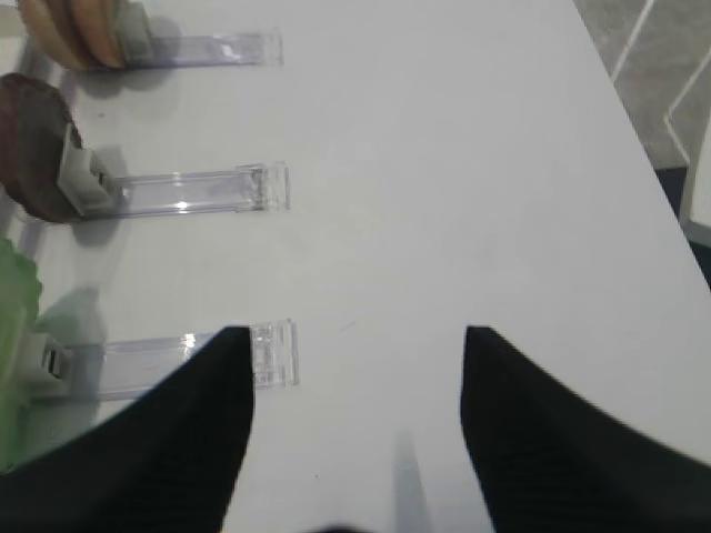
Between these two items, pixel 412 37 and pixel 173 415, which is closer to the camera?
pixel 173 415

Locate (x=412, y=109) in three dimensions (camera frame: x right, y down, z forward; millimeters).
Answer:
(43, -113, 437)

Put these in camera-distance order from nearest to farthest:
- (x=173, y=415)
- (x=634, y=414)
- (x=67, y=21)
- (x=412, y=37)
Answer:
(x=173, y=415), (x=634, y=414), (x=67, y=21), (x=412, y=37)

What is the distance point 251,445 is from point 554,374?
0.180 metres

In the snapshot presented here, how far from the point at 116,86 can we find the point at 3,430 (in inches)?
10.97

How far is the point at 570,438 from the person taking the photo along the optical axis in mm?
75

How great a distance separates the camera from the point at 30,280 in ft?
0.998

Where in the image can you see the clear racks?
(210, 188)

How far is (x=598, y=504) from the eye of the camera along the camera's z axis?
0.061 metres

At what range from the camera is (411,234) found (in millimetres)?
374

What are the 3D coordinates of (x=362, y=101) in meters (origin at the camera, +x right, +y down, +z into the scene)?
(0.003, -0.120, 0.440)

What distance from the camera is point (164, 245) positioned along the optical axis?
0.362m

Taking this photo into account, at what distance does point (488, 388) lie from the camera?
0.103 meters

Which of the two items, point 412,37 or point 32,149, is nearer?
point 32,149

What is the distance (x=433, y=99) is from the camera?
1.455ft

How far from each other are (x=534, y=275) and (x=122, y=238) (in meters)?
0.276

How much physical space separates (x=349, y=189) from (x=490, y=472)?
305 millimetres

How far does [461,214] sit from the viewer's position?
385 millimetres
